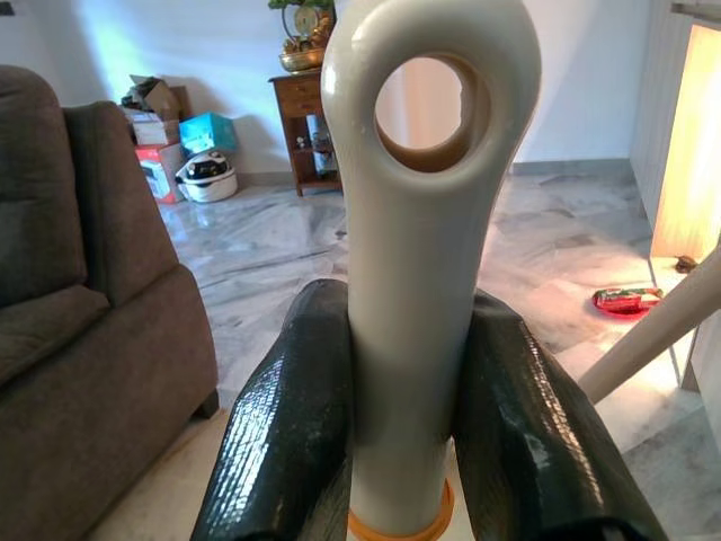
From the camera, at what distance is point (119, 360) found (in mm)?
877

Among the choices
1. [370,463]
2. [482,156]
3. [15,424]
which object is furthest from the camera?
[15,424]

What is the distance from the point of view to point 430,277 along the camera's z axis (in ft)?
0.216

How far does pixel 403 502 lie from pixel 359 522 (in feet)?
0.043

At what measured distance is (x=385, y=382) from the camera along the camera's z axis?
0.248 feet

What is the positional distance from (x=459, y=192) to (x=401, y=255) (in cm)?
1.2

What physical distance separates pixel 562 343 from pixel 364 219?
1.345m

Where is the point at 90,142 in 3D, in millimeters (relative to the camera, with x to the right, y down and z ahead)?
(-510, -232, 848)

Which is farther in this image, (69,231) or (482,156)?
(69,231)

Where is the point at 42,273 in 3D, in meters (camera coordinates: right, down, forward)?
(-0.575, 0.010, 0.811)

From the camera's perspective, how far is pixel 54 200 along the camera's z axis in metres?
0.806

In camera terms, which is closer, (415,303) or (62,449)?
(415,303)

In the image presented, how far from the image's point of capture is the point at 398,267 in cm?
6.6

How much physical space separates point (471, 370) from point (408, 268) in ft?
0.072

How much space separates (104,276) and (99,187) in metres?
0.168

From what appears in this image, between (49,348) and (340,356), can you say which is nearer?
(340,356)

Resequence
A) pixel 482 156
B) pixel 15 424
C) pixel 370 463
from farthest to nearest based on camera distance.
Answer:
pixel 15 424
pixel 370 463
pixel 482 156

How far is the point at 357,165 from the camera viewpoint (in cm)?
6.2

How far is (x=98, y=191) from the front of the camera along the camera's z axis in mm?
857

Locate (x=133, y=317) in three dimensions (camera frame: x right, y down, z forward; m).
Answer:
(-0.460, 0.098, 0.905)

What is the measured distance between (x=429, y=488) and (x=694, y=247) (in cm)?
175.1

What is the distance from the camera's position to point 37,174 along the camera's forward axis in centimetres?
78.9

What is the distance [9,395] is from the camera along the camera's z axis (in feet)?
2.473
